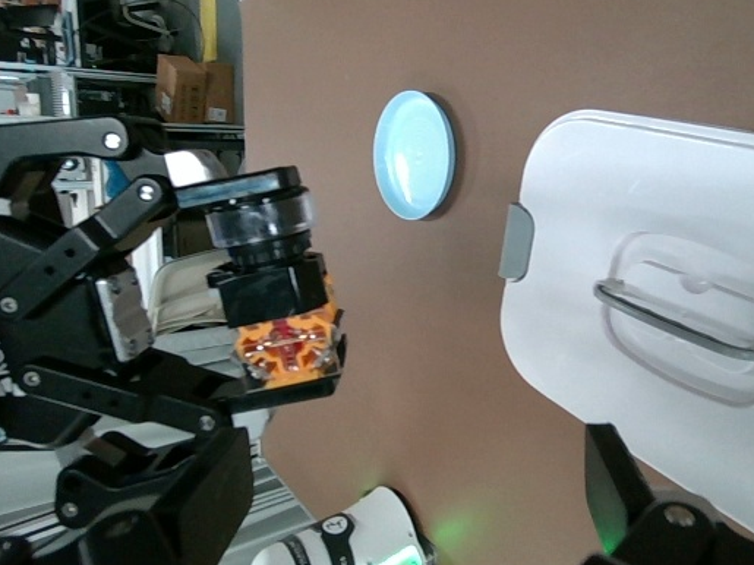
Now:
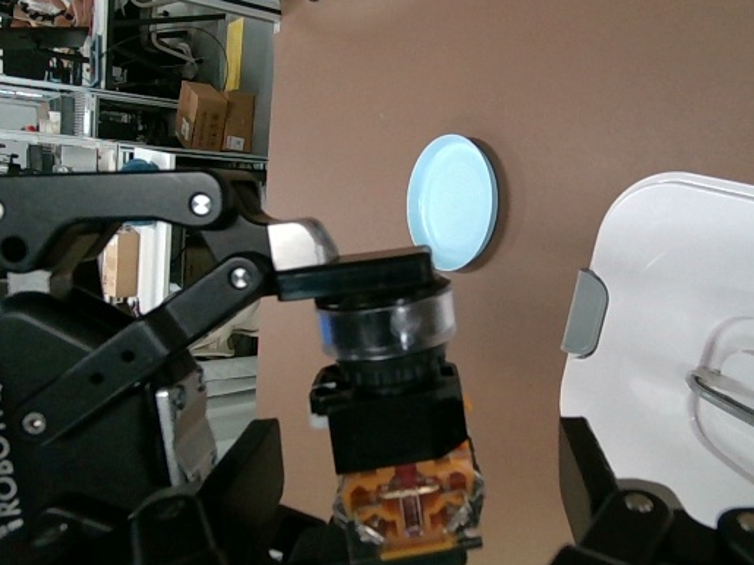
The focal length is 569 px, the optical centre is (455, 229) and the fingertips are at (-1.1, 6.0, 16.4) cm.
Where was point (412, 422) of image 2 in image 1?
[280, 287]
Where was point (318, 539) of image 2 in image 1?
[230, 387]
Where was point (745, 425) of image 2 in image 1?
[642, 323]
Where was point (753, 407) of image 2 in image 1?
[644, 306]
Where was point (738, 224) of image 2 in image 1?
[634, 152]
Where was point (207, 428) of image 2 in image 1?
[142, 315]
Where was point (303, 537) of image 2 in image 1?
[221, 387]
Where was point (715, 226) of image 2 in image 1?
[615, 154]
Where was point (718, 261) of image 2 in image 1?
[619, 185]
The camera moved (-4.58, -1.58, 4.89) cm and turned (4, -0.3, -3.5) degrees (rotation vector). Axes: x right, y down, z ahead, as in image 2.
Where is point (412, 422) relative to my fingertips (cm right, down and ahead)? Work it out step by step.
Match in image 1: (280, 287)
Lens distortion: small
With the camera's turn undone = (280, 287) rotated by (-4, 0.3, 3.5) degrees = (277, 317)
Parallax in x = 277 - 412 = -135 px
Pixels from centre = 277 - 455 = -178 px
Depth = (focal length * move right - pixels from centre * move ahead) / parallax = (569 * (-4.58) - (-178) * 4.89) / (-135) = (-2606.02 - (-870.42)) / (-135) = -1735.6 / (-135) = 12.9 cm
Right of the camera = (x - centre x) * depth / focal length = (412 - 455) * 12.9 / 569 = -1.0 cm
Down from the camera = (y - centre y) * depth / focal length = (422 - 229) * 12.9 / 569 = 4.4 cm
Offset = (right, down, depth) - fingertips = (-1.0, 4.4, 12.9) - (-1.1, 6.0, 16.4) = (0.1, -1.6, -3.5) cm
Would closing now pinch that exact spot? no
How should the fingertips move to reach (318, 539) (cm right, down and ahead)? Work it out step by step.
Match in image 1: (230, 387)
Lens distortion: small
With the camera's turn undone = (230, 387) rotated by (-4, 0.3, 3.5) degrees = (218, 416)
Parallax in y = 416 - 539 = -123 px
Pixels from centre = 416 - 229 = 187 px
Depth = (focal length * move down - pixels from centre * move ahead) / parallax = (569 * (-1.58) - 187 * 4.89) / (-123) = (-899.02 - 914.43) / (-123) = -1813.45 / (-123) = 14.7 cm
Right of the camera = (x - centre x) * depth / focal length = (318 - 455) * 14.7 / 569 = -3.5 cm
Down from the camera = (y - centre y) * depth / focal length = (539 - 229) * 14.7 / 569 = 8.0 cm
Offset = (right, down, depth) - fingertips = (-3.5, 8.0, 14.7) - (-1.1, 6.0, 16.4) = (-2.4, 2.0, -1.7) cm
Would closing now pinch that exact spot? no
